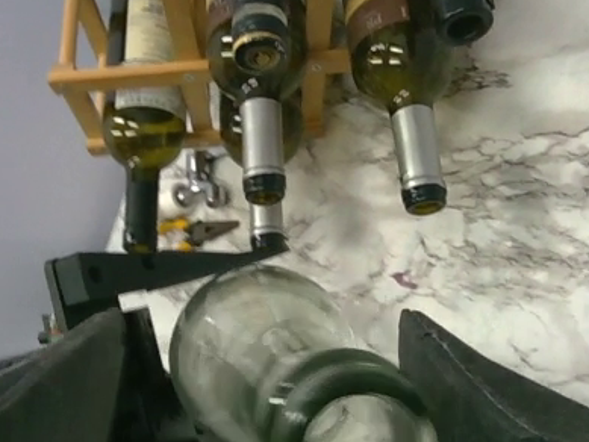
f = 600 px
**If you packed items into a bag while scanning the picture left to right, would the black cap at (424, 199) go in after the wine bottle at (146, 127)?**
yes

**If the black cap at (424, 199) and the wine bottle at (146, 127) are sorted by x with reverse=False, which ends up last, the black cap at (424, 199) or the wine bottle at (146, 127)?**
the black cap

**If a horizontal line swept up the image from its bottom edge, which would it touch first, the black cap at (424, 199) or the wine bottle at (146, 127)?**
the black cap

